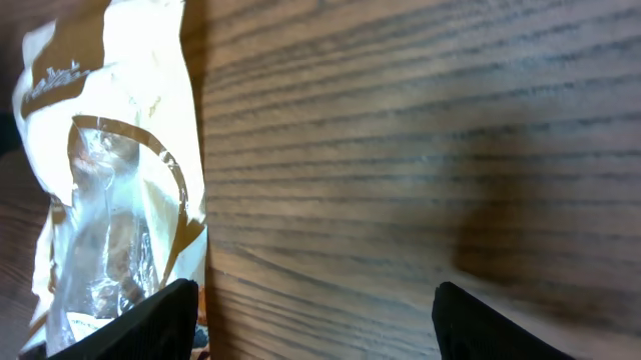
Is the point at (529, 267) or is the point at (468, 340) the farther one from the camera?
the point at (529, 267)
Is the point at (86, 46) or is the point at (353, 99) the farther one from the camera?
the point at (86, 46)
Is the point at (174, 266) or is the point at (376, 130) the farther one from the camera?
the point at (174, 266)
